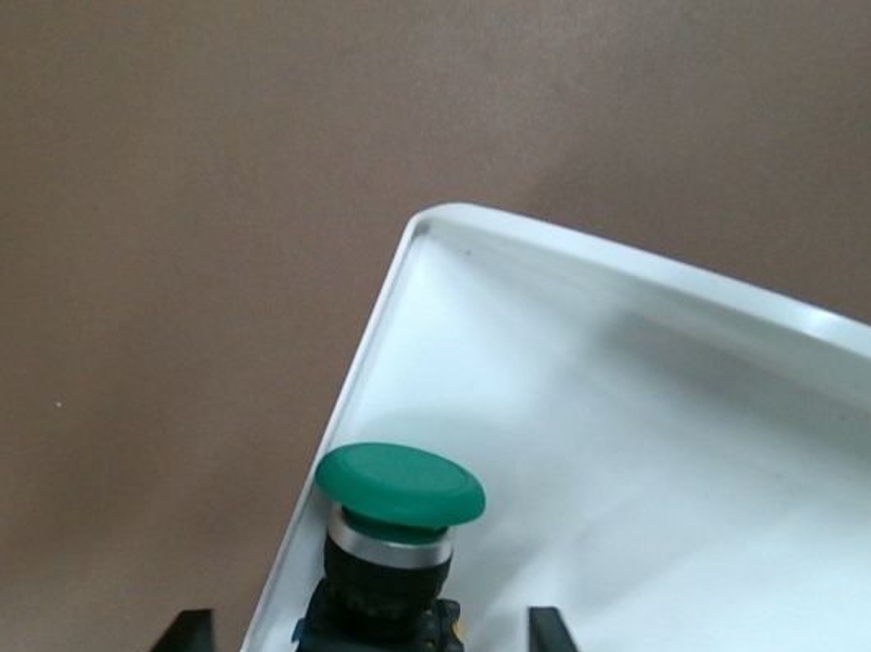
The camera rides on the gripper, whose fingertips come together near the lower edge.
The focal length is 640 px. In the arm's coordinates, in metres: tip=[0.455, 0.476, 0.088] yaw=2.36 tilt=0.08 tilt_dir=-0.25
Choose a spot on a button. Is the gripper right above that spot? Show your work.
Button: pixel (385, 611)
Going straight down, the gripper lands at: (369, 628)
Offset right in the image: about 0.006 m
Offset up in the image: about 0.019 m
Image right, in the arm's axes = (cos(yaw), sin(yaw)) = (cos(2.36), sin(2.36)) = (-0.710, 0.704)
Image up, in the arm's axes = (-sin(yaw), cos(yaw)) = (-0.704, -0.710)
Move = offset right * image right + offset up * image up = 0.006 * (-0.710, 0.704) + 0.019 * (-0.704, -0.710) = (-0.018, -0.009) m
New position = tip + move = (0.455, 0.476) + (-0.018, -0.009) = (0.437, 0.467) m
Length of the move = sqrt((-0.018)^2 + (-0.009)^2) = 0.02012 m
Lined up (within 0.02 m)? 0.02012 >= 0.02, so no
